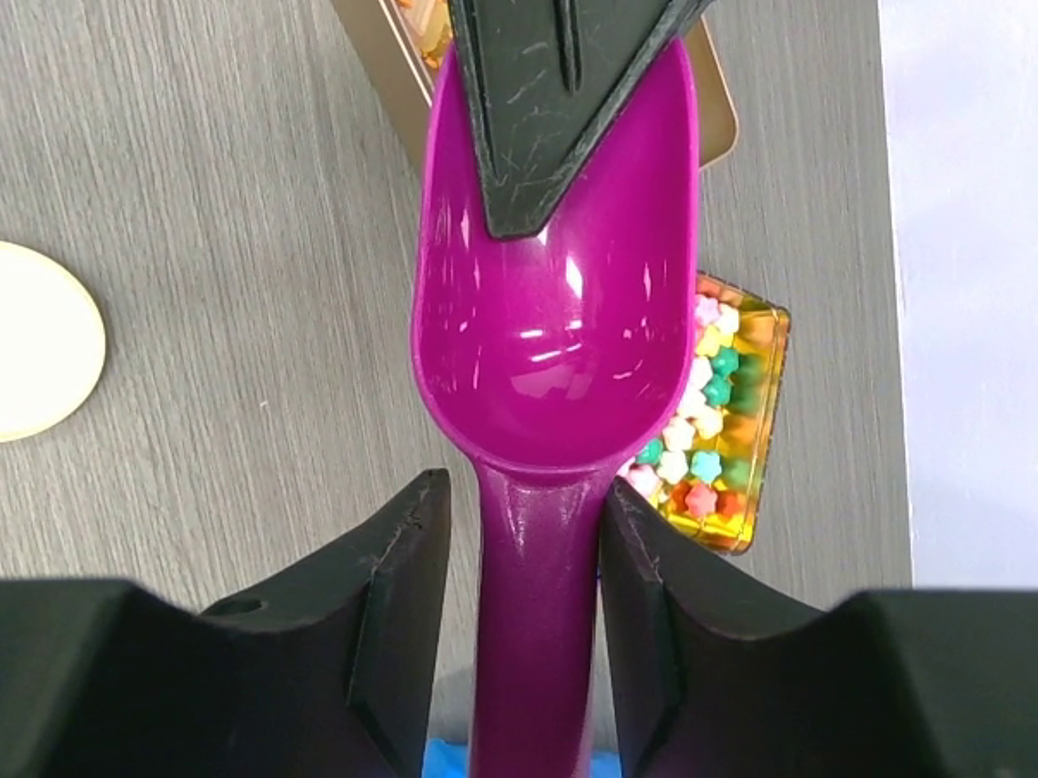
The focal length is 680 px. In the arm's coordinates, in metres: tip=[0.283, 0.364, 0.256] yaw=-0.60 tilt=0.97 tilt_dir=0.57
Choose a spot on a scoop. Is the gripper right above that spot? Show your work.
Scoop: pixel (553, 338)
Where the gripper would land: (307, 433)
Gap right in the image ≈ 0.000 m
Gap up in the image ≈ 0.033 m
Image right, in the arm's axes = (cos(yaw), sin(yaw)) = (cos(-0.60), sin(-0.60)) = (0.825, -0.565)
Image up, in the arm's axes = (-sin(yaw), cos(yaw)) = (0.565, 0.825)
Move = gap right × image right + gap up × image up = 0.000 × (0.825, -0.565) + 0.033 × (0.565, 0.825) = (0.019, 0.027) m
New position = tip + move = (0.283, 0.364) + (0.019, 0.027) = (0.302, 0.391) m
Length of the move = √(0.019² + 0.027²) = 0.033 m
Lined up (within 0.02 m)? 0.033 ≥ 0.02, so no
